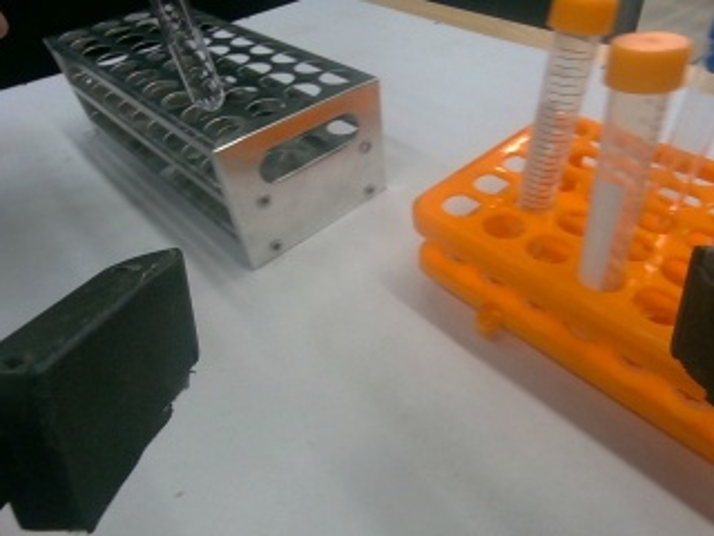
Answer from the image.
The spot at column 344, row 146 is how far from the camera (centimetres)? 27.2 centimetres
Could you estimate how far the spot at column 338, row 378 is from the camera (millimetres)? 214 millimetres
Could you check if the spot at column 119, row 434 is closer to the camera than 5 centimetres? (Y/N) N
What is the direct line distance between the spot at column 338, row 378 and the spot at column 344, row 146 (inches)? 5.1 inches
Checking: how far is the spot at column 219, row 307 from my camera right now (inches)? 10.0 inches
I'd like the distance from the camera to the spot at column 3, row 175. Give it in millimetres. 376 millimetres
